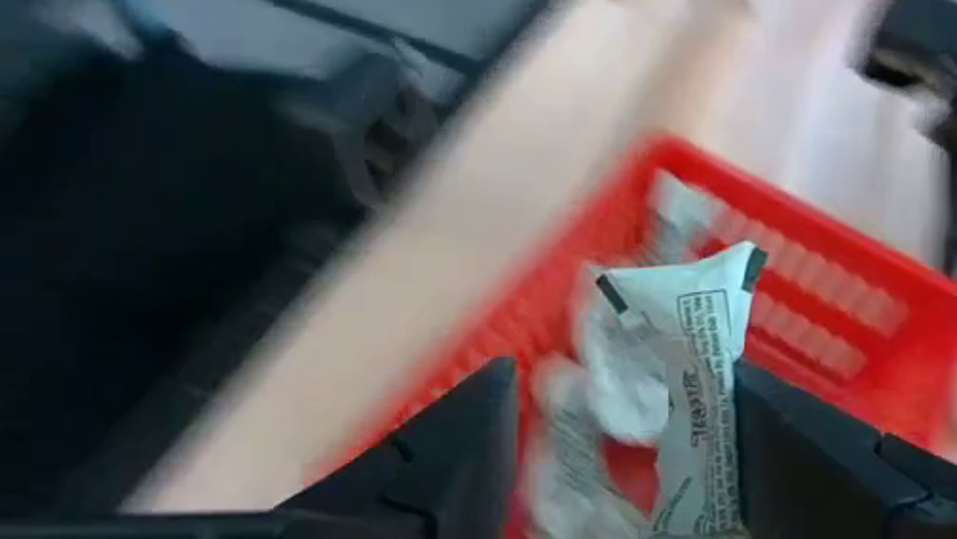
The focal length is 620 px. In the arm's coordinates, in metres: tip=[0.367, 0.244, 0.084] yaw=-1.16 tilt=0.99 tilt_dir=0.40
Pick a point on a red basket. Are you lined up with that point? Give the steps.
Red basket: pixel (863, 319)
Where the gripper would land, going straight down: (603, 524)
Gap right in the image ≈ 0.083 m
Gap up in the image ≈ 0.059 m
Image right, in the arm's axes = (cos(yaw), sin(yaw)) = (cos(-1.16), sin(-1.16)) = (0.399, -0.917)
Image up, in the arm's axes = (-sin(yaw), cos(yaw)) = (0.917, 0.399)
Move = gap right × image right + gap up × image up = 0.083 × (0.399, -0.917) + 0.059 × (0.917, 0.399) = (0.087, -0.053) m
Goal = tip + move = (0.367, 0.244) + (0.087, -0.053) = (0.454, 0.191) m
Distance to move = √(0.087² + (-0.053)²) = 0.102 m
Lined up (within 0.02 m)? 0.102 ≥ 0.02, so no
